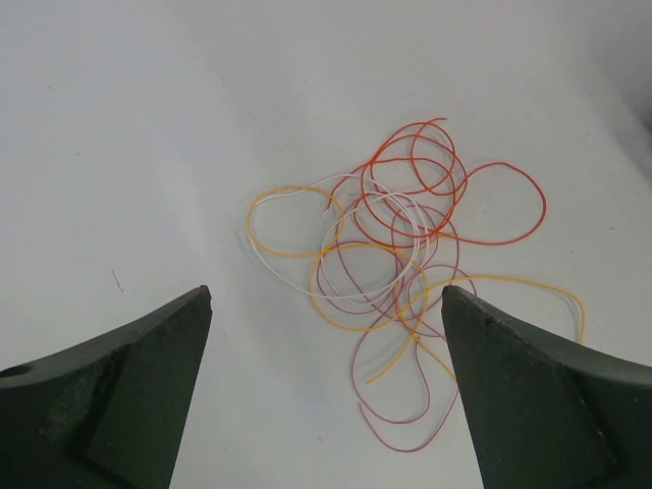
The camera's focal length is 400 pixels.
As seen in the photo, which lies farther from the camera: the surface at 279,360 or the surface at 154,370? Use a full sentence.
Between the surface at 279,360 and the surface at 154,370, the object deeper in the scene is the surface at 279,360.

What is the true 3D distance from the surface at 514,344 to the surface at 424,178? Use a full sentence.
Going straight from the surface at 514,344 to the surface at 424,178 covers 294 mm.

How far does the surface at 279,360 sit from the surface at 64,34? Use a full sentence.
As the crow flies, the surface at 64,34 to the surface at 279,360 is 431 mm.

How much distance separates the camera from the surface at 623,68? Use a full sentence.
From the lens, the surface at 623,68 is about 362 mm away.

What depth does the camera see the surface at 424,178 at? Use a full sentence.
In this image, the depth of the surface at 424,178 is roughly 368 mm.

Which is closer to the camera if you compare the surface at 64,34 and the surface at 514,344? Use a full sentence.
In the comparison between the surface at 64,34 and the surface at 514,344, the closer to the camera is the surface at 514,344.

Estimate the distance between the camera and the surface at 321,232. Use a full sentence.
The z-distance from the camera to the surface at 321,232 is 371 mm.

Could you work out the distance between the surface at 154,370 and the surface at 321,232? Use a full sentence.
The distance from the surface at 154,370 to the surface at 321,232 is 276 mm.

